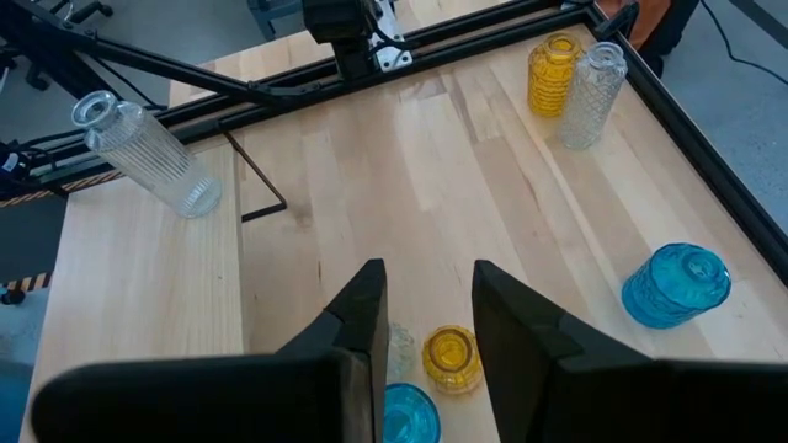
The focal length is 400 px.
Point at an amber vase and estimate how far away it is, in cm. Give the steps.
Location: (553, 74)
Opposite edges: (536, 115), (562, 32)
Size in the image = sqrt((562 - 536)**2 + (115 - 32)**2) = 87 px
Actual size ~ 10.8 cm
Depth = focal length * actual size / size in the image = 400 * 10.8 / 87 = 49.7 cm
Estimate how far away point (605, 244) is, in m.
0.464
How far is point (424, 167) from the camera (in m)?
0.558
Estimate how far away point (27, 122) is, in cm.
204.6
